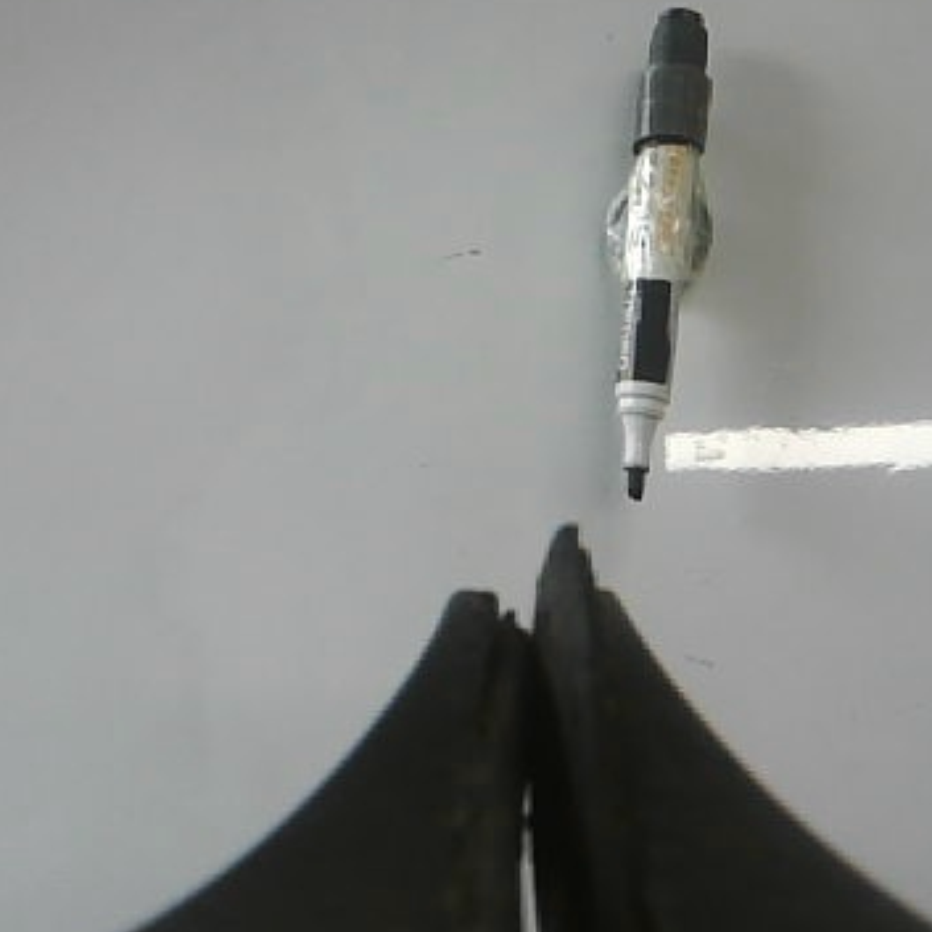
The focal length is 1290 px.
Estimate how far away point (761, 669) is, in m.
0.353
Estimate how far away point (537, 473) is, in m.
0.363
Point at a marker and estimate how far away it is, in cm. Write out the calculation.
Pixel: (661, 220)
Opposite edges: (660, 19), (660, 423)
Apparent size = 423 - 19 = 404 px
Real size ≈ 11.4 cm
Distance = focal length · real size / apparent size = 1290 · 11.4 / 404 = 36.4 cm
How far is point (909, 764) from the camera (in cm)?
34.8
